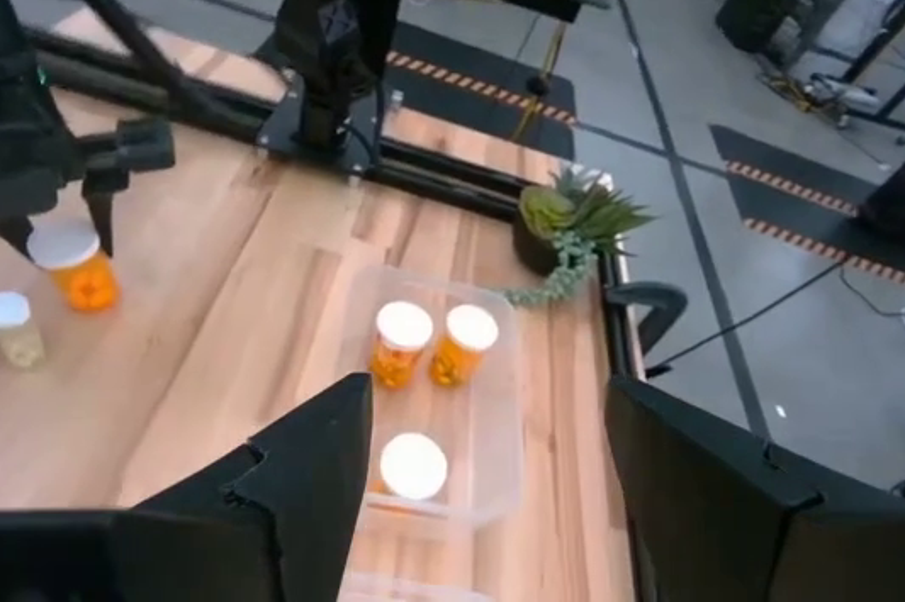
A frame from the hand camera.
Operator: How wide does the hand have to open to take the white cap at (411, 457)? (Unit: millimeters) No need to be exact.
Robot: roughly 45 millimeters
